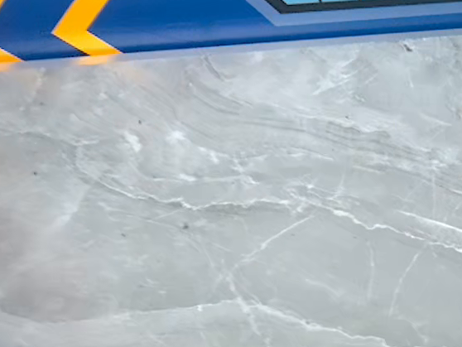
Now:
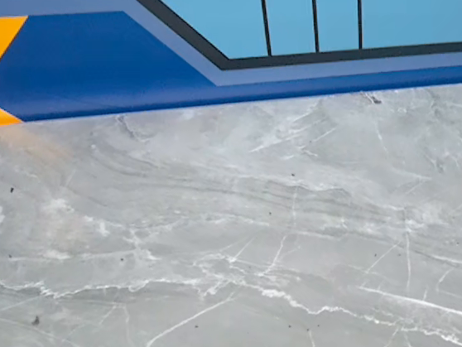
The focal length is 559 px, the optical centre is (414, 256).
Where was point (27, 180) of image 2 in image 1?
[149, 114]
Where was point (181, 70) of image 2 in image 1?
[248, 13]
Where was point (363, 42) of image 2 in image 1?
out of view
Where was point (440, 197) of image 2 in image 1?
[457, 141]
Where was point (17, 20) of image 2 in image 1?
out of view
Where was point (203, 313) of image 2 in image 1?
[295, 225]
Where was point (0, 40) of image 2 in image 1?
out of view
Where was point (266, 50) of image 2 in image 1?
out of view
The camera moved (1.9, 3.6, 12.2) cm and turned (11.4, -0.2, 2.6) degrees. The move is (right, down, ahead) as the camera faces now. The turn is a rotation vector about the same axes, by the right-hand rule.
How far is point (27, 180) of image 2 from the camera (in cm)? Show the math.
In image 1: (149, 114)
Lens distortion: small, but non-square pixels can throw off triangulation
Depth by eye ≈ 33.1 cm
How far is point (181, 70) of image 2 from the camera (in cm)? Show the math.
In image 1: (248, 13)
Lens distortion: small, but non-square pixels can throw off triangulation
Depth by eye ≈ 42.7 cm
